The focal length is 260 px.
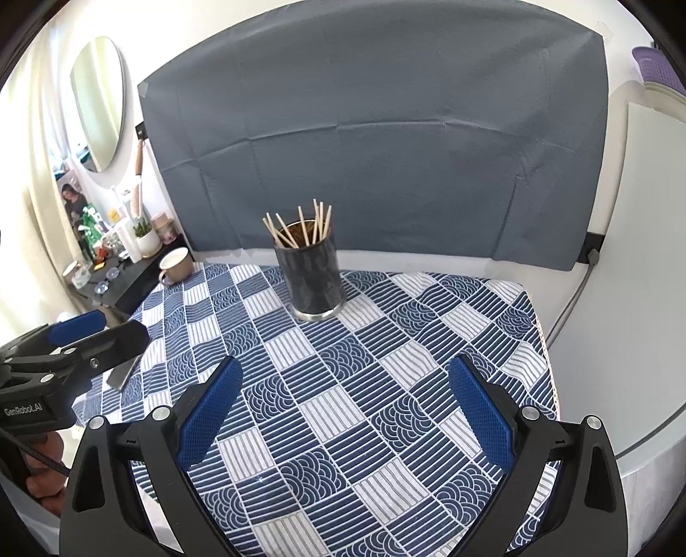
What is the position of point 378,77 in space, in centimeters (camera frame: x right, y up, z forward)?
(6.6, 37.8, 36.8)

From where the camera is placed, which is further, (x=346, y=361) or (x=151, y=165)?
(x=151, y=165)

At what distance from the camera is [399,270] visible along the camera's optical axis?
2.086 ft

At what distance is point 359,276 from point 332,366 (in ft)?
0.765

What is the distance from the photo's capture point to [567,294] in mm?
529

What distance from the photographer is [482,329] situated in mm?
431

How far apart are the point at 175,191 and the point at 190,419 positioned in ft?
2.696

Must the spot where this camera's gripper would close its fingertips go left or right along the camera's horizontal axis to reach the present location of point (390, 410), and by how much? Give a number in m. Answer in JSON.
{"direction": "right", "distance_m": 0.069}

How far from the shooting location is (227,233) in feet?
2.351

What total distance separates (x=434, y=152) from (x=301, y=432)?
533 millimetres

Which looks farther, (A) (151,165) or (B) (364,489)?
(A) (151,165)

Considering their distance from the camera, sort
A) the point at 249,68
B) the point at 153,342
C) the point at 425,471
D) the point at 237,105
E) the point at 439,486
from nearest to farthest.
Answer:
the point at 439,486, the point at 425,471, the point at 249,68, the point at 237,105, the point at 153,342

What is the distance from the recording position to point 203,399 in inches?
3.03

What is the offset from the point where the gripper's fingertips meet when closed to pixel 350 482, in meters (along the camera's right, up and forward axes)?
(0.010, -0.218, 0.143)

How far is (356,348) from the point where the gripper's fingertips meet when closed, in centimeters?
32.4

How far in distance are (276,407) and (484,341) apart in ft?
1.203

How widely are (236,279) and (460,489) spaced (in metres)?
0.648

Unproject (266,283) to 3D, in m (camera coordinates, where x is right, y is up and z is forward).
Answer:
(-0.182, 0.004, 0.613)

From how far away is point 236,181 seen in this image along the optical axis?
590 mm

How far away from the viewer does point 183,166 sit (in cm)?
59.2

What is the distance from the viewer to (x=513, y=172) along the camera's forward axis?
0.410 m

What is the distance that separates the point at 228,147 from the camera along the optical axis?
0.530 m

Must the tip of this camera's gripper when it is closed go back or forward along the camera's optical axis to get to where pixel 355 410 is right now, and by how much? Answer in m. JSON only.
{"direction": "forward", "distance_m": 0.227}

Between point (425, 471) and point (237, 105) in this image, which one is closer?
point (425, 471)

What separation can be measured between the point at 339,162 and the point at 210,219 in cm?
43.3

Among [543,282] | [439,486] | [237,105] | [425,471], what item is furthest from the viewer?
[543,282]

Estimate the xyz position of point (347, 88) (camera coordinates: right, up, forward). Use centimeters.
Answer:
(0.9, 36.9, 39.6)
